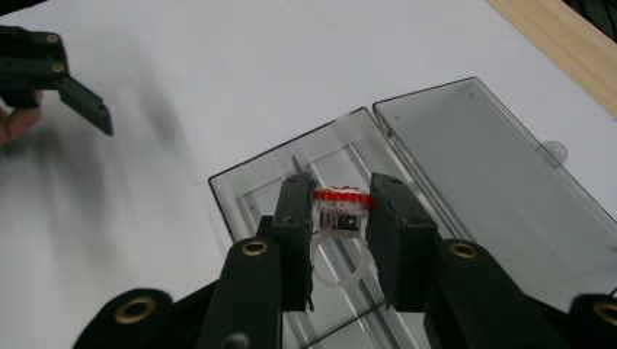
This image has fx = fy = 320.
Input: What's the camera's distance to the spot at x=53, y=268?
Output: ~240 mm
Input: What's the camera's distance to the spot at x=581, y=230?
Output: ~228 mm
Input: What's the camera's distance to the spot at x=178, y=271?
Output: ~234 mm
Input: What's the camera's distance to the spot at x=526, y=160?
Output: ~252 mm
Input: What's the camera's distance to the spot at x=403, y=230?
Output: ~72 mm
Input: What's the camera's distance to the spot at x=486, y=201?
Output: ~241 mm
